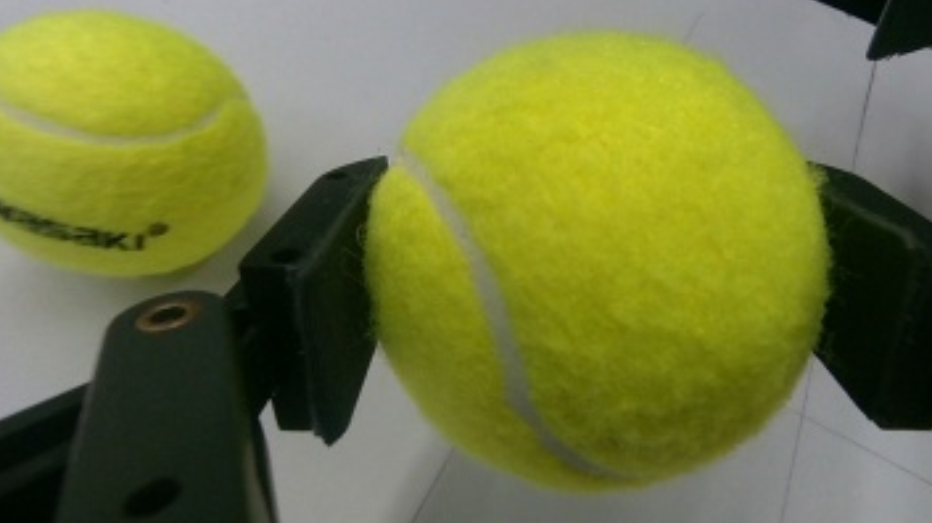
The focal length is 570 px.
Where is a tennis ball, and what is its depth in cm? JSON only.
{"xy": [128, 151], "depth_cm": 12.2}
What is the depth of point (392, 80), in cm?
22.8
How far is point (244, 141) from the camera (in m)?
0.147
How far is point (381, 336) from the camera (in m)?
0.093
